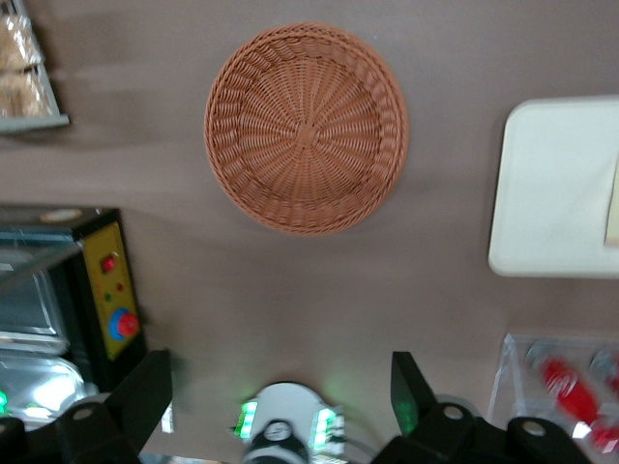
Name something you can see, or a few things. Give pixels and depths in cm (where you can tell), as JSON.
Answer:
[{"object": "basket", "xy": [307, 128], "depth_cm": 56.7}, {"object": "sandwich", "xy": [612, 208]}, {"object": "tray", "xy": [551, 193], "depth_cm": 56.5}]

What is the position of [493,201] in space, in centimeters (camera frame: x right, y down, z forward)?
(28.3, -5.5, 58.2)

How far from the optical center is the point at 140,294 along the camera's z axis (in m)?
0.737

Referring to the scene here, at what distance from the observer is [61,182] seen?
0.671 metres

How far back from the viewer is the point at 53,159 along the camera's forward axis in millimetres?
657

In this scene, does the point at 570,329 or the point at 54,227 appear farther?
the point at 570,329

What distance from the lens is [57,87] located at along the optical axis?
0.609 meters

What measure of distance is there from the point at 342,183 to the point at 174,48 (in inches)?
12.85

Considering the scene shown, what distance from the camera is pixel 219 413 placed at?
826mm

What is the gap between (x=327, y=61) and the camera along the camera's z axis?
528mm

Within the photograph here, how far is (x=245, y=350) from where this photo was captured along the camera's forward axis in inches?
29.62

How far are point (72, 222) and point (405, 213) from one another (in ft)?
1.737

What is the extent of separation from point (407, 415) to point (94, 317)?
63.7 cm

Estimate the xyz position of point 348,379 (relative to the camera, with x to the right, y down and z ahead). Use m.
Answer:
(0.073, 0.283, 0.744)

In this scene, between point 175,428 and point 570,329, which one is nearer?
point 570,329

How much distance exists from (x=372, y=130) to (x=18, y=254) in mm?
579

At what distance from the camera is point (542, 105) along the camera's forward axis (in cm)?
52.4

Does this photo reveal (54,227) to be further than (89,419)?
Yes
